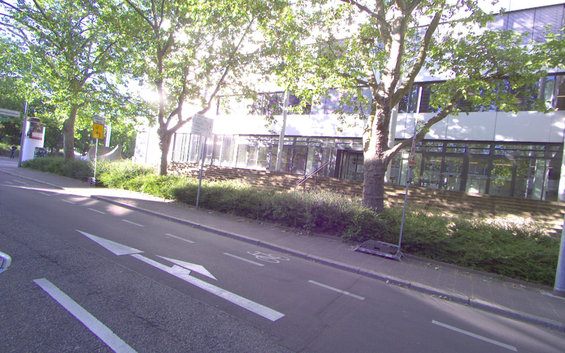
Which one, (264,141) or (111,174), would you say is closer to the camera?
(111,174)

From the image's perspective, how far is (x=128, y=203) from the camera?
435 inches

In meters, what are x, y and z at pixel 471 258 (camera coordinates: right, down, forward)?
(4.41, 1.67, 6.82)

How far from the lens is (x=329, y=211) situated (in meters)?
8.70

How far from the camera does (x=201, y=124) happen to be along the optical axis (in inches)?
433

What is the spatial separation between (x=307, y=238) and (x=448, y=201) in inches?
353

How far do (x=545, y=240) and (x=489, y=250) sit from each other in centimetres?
154

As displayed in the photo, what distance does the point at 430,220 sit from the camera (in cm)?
823

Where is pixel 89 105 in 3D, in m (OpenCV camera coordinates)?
(-15.21, -5.96, 22.74)

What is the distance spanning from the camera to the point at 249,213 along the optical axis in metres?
10.4

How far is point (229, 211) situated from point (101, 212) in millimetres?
4009

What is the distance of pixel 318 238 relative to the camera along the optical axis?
8.62m

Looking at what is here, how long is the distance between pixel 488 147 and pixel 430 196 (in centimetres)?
1078

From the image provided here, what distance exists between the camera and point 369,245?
733 cm

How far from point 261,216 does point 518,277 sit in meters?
7.03

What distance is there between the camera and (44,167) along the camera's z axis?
62.8ft

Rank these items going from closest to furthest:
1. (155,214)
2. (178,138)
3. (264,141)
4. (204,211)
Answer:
(155,214), (204,211), (264,141), (178,138)

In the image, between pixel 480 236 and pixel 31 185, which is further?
pixel 31 185

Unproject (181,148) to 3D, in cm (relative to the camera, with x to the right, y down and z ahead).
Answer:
(-1141, -377, 3224)

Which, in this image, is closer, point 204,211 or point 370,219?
point 370,219

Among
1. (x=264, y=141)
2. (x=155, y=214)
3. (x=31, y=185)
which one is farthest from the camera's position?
(x=264, y=141)

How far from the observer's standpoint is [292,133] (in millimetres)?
24500

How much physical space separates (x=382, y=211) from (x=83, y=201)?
34.1 ft
